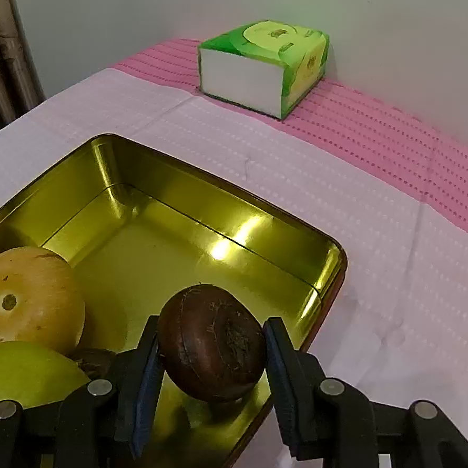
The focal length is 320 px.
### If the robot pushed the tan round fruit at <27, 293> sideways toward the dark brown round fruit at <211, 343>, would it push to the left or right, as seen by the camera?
Right.

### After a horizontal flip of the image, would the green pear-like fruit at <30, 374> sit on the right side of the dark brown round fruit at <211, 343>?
Yes.

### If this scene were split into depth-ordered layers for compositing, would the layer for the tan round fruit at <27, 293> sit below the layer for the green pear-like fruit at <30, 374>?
Yes.

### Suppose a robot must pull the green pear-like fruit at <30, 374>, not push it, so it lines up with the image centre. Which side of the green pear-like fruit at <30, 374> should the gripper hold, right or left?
Right.

